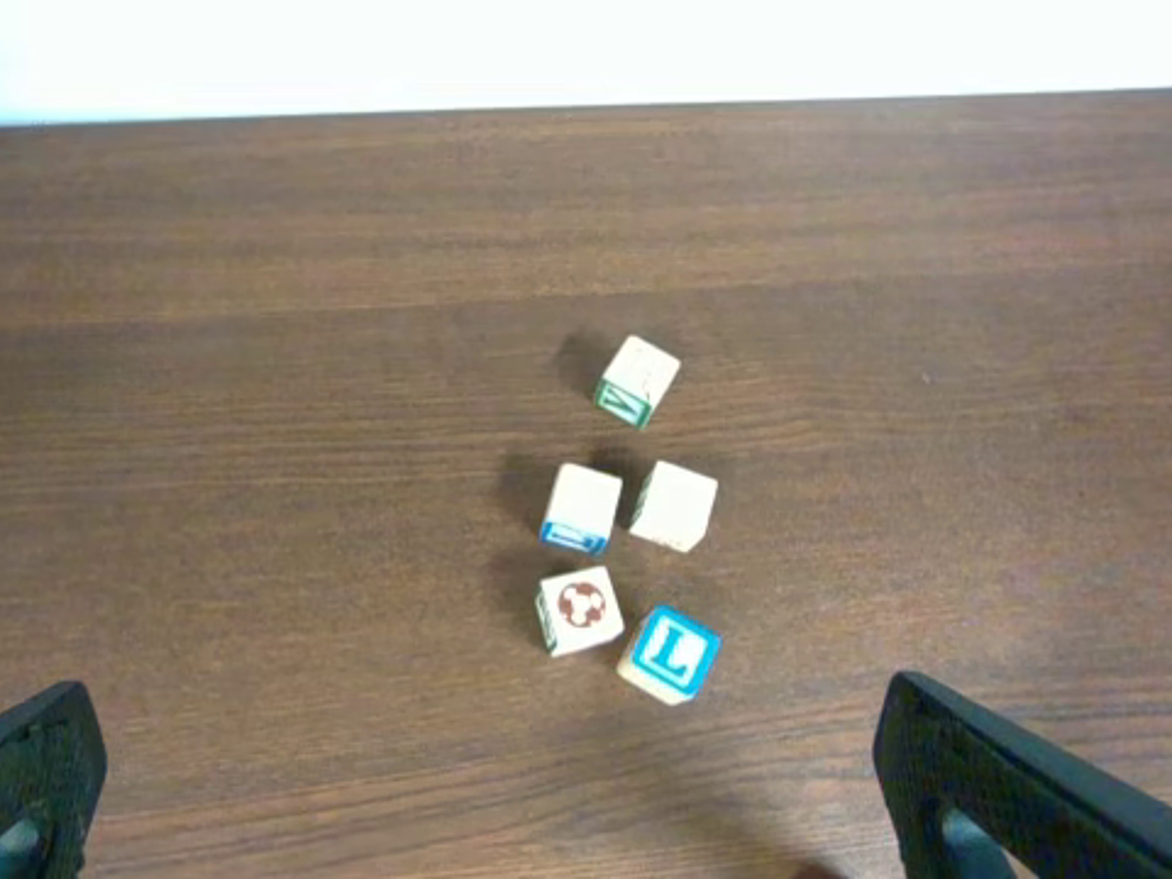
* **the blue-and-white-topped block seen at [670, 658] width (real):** 3 cm
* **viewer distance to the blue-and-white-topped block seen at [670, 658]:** 34 cm
